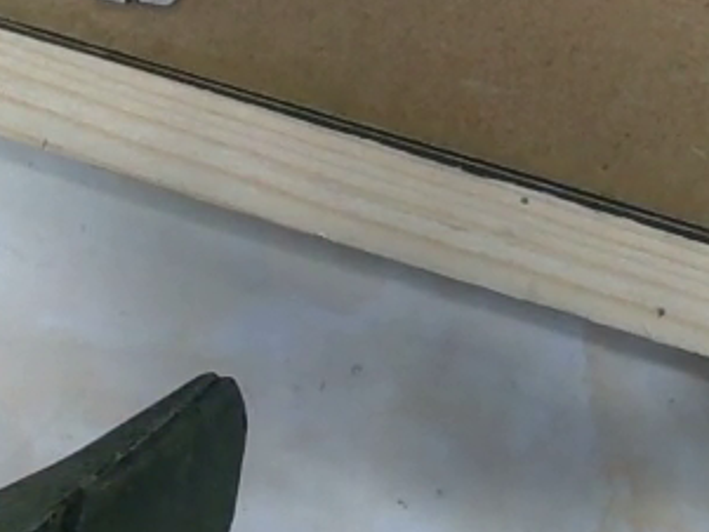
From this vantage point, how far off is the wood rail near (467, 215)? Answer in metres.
0.144 m
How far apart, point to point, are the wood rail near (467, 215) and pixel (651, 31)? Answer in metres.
0.036 m
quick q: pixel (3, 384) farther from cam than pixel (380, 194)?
yes
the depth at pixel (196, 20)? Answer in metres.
0.156 m
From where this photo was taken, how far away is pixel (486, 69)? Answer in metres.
0.146 m
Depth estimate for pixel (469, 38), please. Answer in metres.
0.146 m
